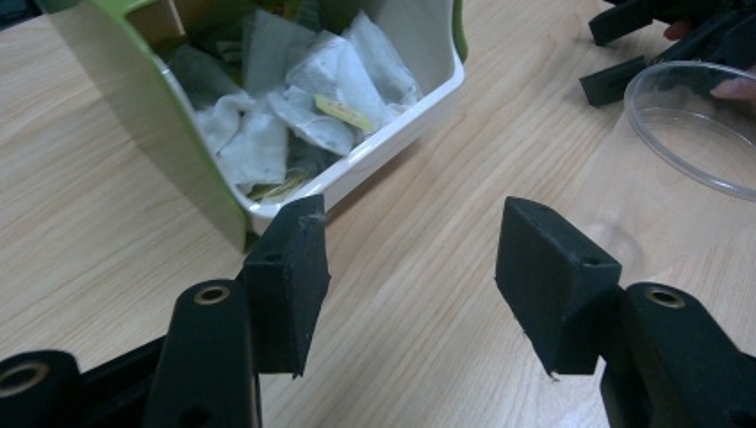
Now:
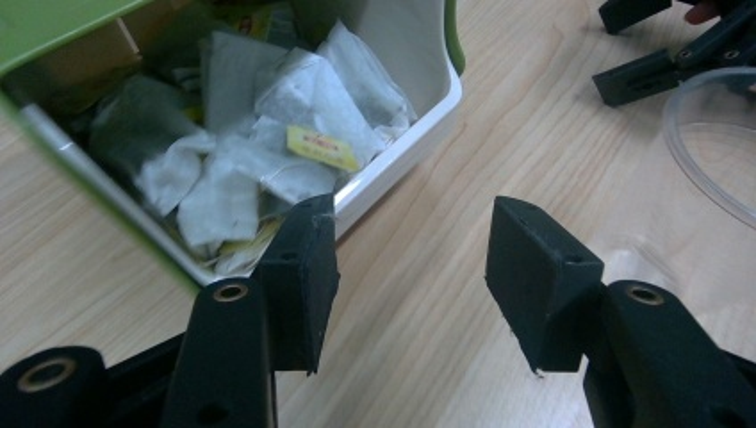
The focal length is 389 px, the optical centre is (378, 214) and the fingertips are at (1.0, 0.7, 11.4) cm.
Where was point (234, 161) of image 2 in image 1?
[274, 112]
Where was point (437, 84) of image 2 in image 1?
[443, 69]
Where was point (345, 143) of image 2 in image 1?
[361, 113]
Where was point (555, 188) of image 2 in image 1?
[542, 171]
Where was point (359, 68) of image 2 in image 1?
[377, 52]
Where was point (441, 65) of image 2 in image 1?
[447, 53]
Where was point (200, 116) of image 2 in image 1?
[240, 82]
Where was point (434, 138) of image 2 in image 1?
[437, 113]
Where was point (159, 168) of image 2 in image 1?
[209, 116]
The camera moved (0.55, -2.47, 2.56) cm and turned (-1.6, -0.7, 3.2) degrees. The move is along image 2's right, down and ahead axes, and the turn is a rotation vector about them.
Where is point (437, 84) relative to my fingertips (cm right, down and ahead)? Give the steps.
Match in image 1: (443, 69)
Lens distortion: small
Without the rotation = (443, 69) rotated by (1.6, 0.7, -3.2) degrees = (440, 53)
Parallax in y = 53 - 84 = -31 px
Pixels from centre = 53 - 214 = -161 px
Depth = (focal length * move down - pixels from centre * move ahead) / parallax = (389 * (-2.47) - (-161) * 2.56) / (-31) = (-960.83 - (-412.16)) / (-31) = -548.67 / (-31) = 17.7 cm
Right of the camera = (x - centre x) * depth / focal length = (437 - 378) * 17.7 / 389 = 2.7 cm
Down from the camera = (y - centre y) * depth / focal length = (84 - 214) * 17.7 / 389 = -5.9 cm
From the fingertips = (right, down, depth) - fingertips = (2.7, -5.9, 17.7) - (1.0, 0.7, 11.4) = (1.7, -6.6, 6.3) cm
Would the fingertips close on that exact spot? no
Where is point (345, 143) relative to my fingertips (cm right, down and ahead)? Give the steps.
Match in image 1: (361, 113)
Lens distortion: small
Without the rotation = (361, 113) rotated by (1.6, 0.7, -3.2) degrees = (360, 102)
Parallax in y = 102 - 143 = -41 px
Pixels from centre = 102 - 214 = -112 px
Depth = (focal length * move down - pixels from centre * move ahead) / parallax = (389 * (-2.47) - (-112) * 2.56) / (-41) = (-960.83 - (-286.72)) / (-41) = -674.11 / (-41) = 16.4 cm
Right of the camera = (x - centre x) * depth / focal length = (345 - 378) * 16.4 / 389 = -1.4 cm
Down from the camera = (y - centre y) * depth / focal length = (143 - 214) * 16.4 / 389 = -3.0 cm
From the fingertips = (right, down, depth) - fingertips = (-1.4, -3.0, 16.4) - (1.0, 0.7, 11.4) = (-2.4, -3.7, 5.0) cm
Would the fingertips close on that exact spot? no
